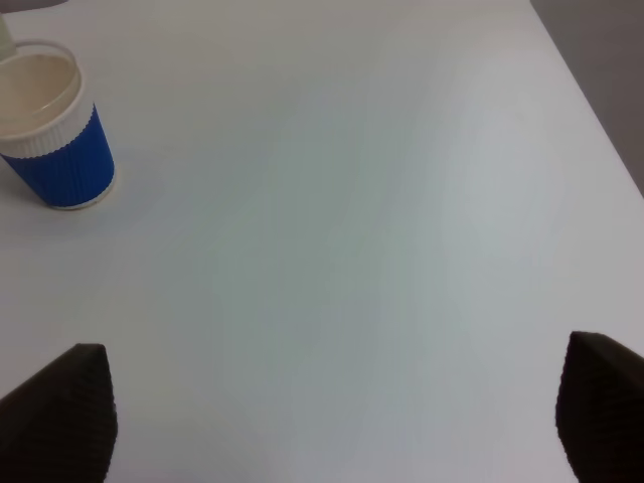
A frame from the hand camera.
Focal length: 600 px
Operator: Along the viewing direction, how far away is the spot at pixel (76, 330)? (in metres)
Robot: about 0.39 metres
Operator: For this image, determine the depth of the spot at pixel (398, 370). (in metres)
Robot: about 0.36 metres
Operator: Quick one: the spot at pixel (518, 30) nearer the lens than the spot at pixel (514, 242)? Return a boolean.
Robot: false
